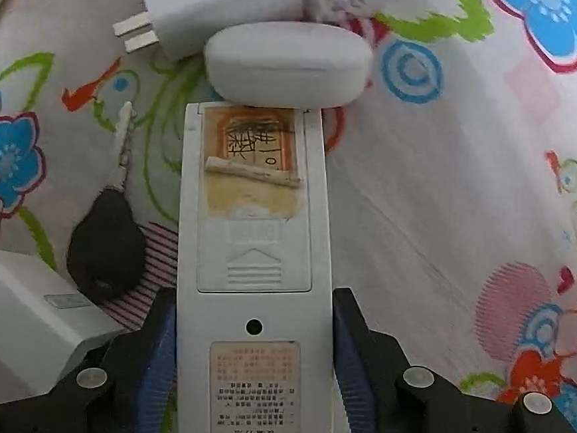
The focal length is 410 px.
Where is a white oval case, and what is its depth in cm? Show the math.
Position in the image: (288, 64)
Opposite edges: (206, 65), (372, 65)
Apparent size = 372 - 206 = 166 px
Real size ≈ 5.3 cm
Distance from the camera = focal length * real size / apparent size = 410 * 5.3 / 166 = 13.1 cm
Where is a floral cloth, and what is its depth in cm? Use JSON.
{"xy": [489, 174], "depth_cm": 13.6}
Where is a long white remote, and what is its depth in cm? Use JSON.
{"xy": [253, 273], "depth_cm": 11.2}
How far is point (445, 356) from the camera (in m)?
0.13
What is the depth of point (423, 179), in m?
0.14
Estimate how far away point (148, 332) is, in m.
0.10
